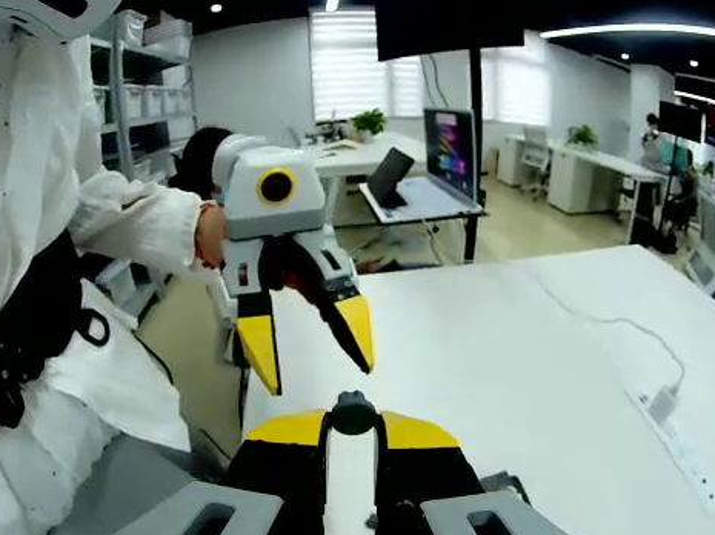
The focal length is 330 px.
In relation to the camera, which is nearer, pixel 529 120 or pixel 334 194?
pixel 334 194

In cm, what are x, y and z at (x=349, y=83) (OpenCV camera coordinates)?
(-8.3, -247.9, 391.4)

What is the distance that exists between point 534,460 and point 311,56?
4583 mm

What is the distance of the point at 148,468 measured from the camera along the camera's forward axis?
0.709 feet

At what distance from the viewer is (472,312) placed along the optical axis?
0.581 meters

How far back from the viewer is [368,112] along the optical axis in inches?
113.74

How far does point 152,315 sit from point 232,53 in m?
3.647

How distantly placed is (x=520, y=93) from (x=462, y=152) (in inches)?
177.79

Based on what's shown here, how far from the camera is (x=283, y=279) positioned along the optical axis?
0.268m

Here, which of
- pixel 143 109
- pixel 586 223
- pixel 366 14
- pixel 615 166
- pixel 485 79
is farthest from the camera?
pixel 485 79

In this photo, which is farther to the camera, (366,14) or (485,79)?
(485,79)

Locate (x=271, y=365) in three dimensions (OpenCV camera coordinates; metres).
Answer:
(-0.049, 0.056, 0.177)

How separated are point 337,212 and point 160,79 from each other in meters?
2.211

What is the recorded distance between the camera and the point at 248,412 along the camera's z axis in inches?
15.44

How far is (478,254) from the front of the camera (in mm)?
2419

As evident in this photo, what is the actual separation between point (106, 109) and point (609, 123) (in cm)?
677.3

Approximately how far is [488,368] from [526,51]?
524.5 centimetres

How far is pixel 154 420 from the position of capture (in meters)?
0.213

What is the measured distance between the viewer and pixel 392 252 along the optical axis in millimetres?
2471

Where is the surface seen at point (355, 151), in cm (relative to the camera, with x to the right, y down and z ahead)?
(-0.7, -90.5, 243.5)

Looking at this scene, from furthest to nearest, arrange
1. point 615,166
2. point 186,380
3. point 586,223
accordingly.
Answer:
1. point 586,223
2. point 615,166
3. point 186,380

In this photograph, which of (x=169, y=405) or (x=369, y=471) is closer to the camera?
(x=169, y=405)

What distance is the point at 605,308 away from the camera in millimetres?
553
